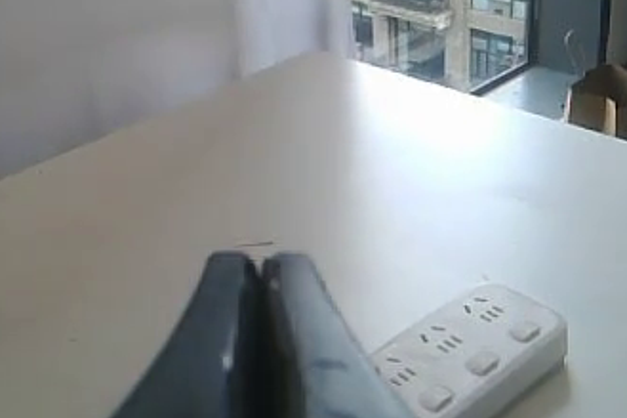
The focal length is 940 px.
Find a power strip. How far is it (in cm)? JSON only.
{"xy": [475, 352], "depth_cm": 52.7}
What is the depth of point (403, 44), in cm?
286.3
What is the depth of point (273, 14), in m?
1.060
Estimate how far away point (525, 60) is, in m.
2.669
